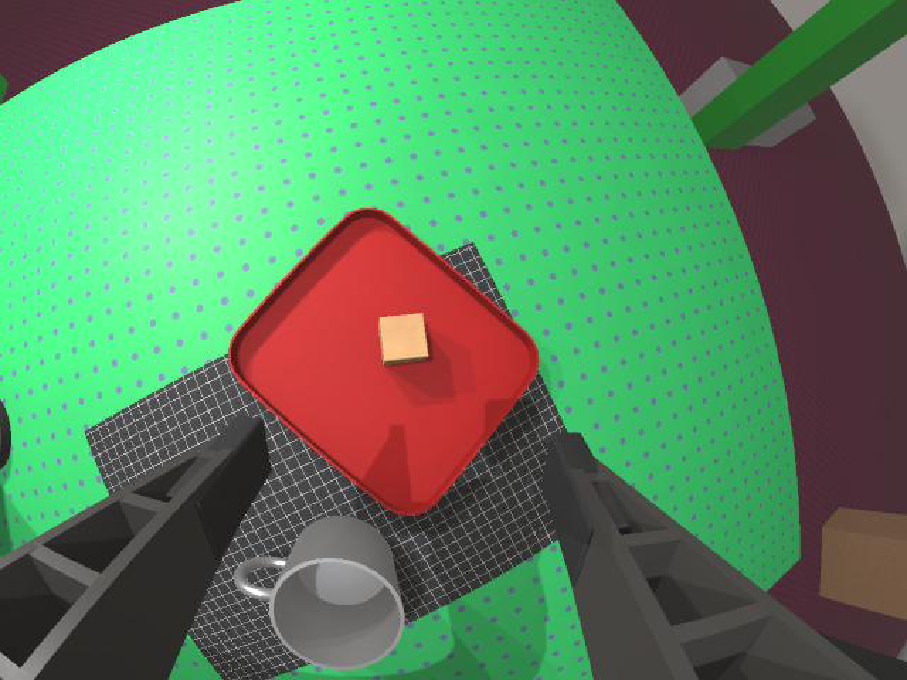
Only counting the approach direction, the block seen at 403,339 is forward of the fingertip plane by 21.8 centimetres.
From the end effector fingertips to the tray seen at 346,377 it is 25.1 centimetres.
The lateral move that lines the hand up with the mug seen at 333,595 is 9.2 centimetres to the left.
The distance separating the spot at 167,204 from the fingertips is 39.2 centimetres.
